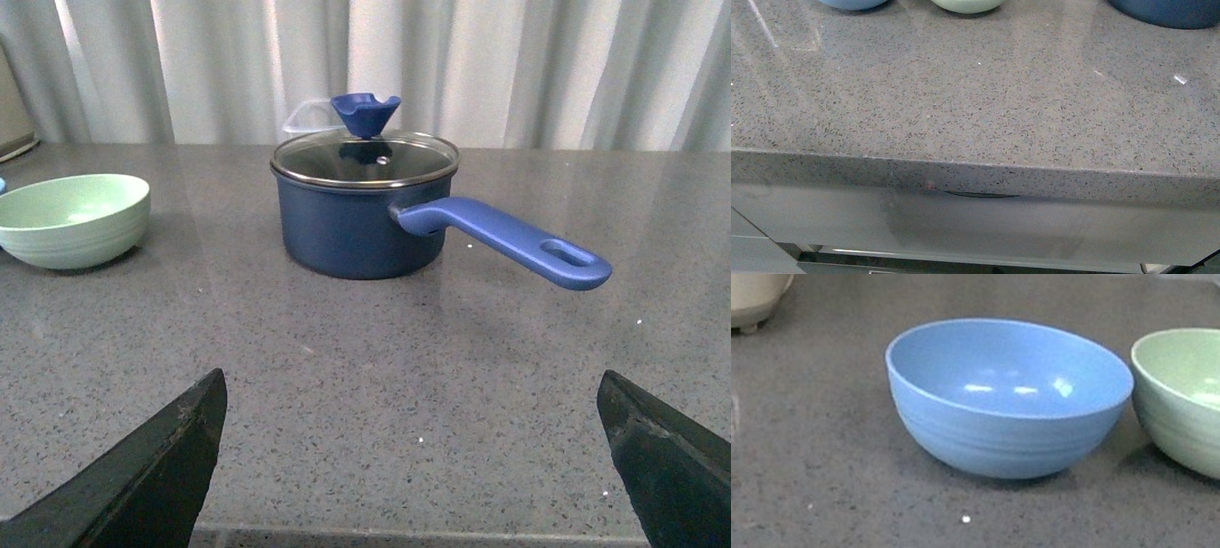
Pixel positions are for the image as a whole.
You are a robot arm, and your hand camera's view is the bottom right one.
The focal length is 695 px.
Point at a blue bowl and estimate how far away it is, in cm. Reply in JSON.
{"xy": [1009, 398], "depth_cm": 43.5}
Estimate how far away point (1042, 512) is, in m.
0.362
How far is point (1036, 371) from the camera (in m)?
0.433
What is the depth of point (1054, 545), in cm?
33.7
